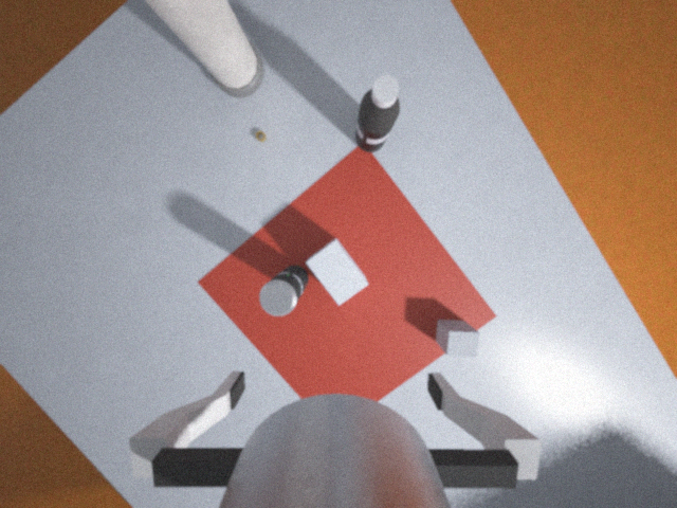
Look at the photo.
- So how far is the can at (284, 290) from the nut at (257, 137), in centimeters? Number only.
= 28.5
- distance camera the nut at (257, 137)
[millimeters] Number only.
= 440
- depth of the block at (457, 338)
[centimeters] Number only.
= 43.3
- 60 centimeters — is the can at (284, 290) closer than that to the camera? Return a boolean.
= True
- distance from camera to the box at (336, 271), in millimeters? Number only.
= 410
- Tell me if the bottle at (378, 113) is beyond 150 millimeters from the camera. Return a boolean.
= True
